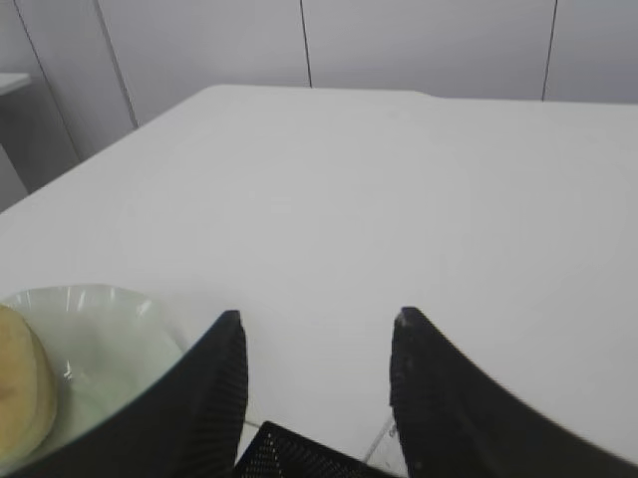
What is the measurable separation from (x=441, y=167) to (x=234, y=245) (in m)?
0.256

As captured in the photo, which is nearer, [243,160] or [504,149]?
[504,149]

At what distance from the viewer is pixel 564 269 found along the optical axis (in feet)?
1.348

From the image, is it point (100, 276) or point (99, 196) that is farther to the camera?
point (99, 196)

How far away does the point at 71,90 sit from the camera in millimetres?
1279

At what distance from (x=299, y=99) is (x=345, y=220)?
0.389m

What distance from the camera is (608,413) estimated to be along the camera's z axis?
0.997 ft

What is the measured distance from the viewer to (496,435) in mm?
68

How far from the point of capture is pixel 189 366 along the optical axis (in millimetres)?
89

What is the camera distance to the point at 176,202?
1.936 ft

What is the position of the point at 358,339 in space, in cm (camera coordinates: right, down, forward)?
(2.9, 9.2, 37.9)

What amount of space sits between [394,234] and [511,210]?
0.119 metres

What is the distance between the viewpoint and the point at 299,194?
568 mm

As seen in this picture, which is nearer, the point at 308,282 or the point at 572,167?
the point at 308,282

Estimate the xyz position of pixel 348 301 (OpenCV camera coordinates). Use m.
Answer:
(0.023, 0.068, 0.413)

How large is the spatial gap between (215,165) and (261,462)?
0.500m

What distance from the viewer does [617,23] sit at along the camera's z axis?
2.356ft

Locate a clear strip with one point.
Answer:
[380,438]
